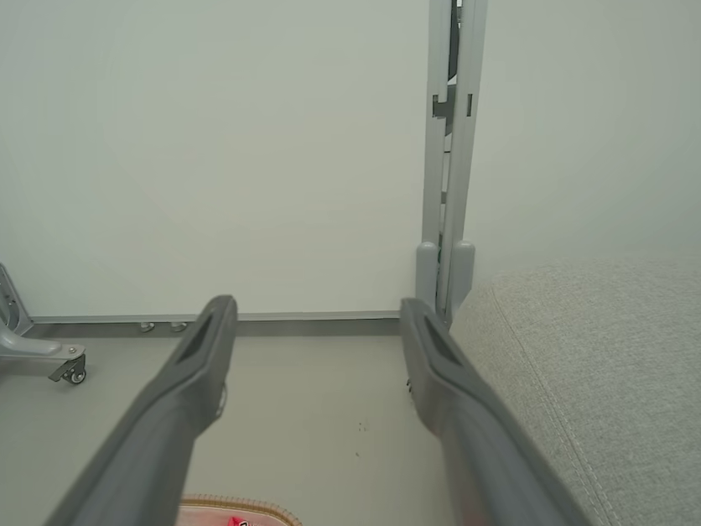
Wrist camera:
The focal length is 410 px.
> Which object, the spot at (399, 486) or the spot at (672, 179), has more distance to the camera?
The spot at (672, 179)
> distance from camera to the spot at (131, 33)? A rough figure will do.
65 centimeters
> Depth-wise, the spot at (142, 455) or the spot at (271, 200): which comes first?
The spot at (142, 455)
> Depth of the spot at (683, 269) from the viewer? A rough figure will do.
44 centimeters
